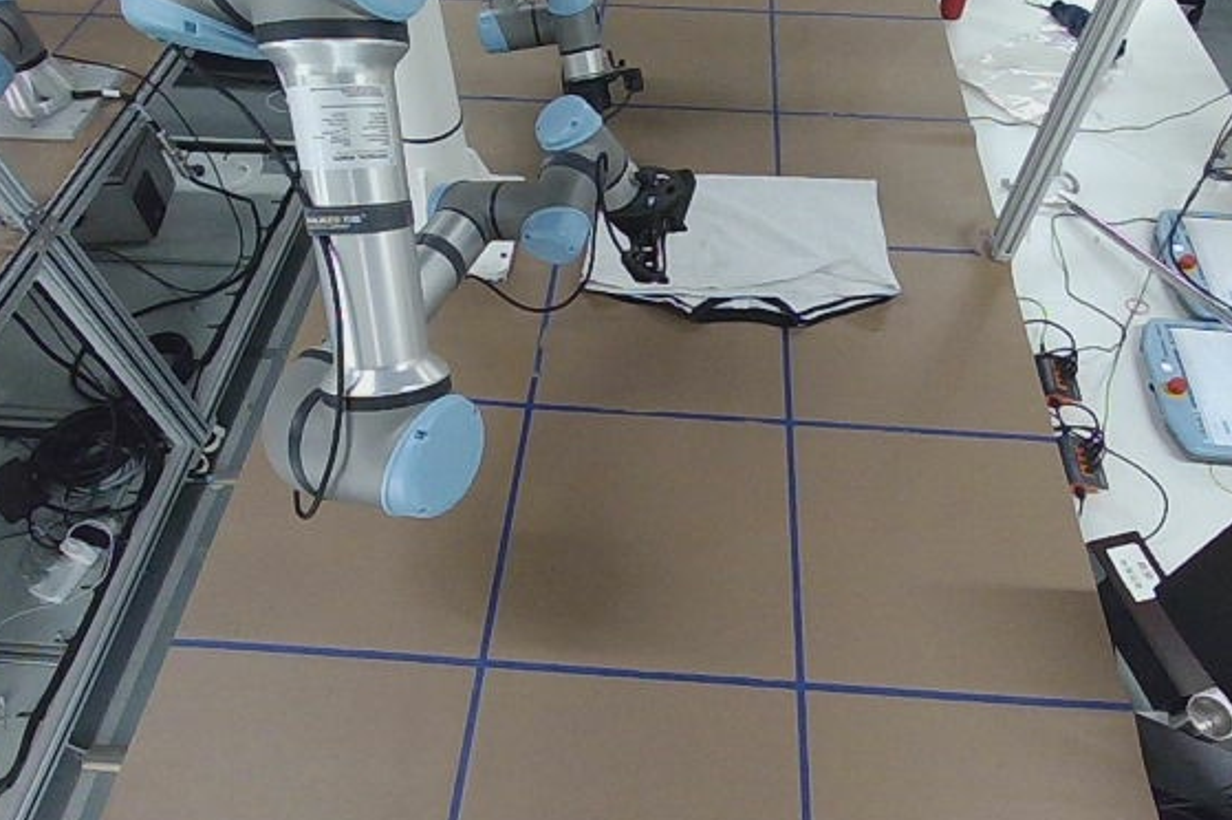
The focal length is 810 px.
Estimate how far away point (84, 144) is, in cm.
166.2
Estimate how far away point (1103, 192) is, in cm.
171.4
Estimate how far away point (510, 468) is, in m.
1.191
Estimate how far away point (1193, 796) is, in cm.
99.0
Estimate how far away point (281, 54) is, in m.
0.615
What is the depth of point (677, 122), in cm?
168.2
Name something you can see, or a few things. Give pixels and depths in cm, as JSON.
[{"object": "clear plastic sheet", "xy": [1023, 65], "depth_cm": 197.3}, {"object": "aluminium frame rack", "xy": [115, 349], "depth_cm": 179.7}, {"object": "black power adapter", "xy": [14, 490], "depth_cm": 198.1}]
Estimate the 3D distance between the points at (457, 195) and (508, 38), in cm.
63.6
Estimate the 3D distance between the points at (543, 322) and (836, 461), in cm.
52.8
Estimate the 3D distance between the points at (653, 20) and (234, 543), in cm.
148.5
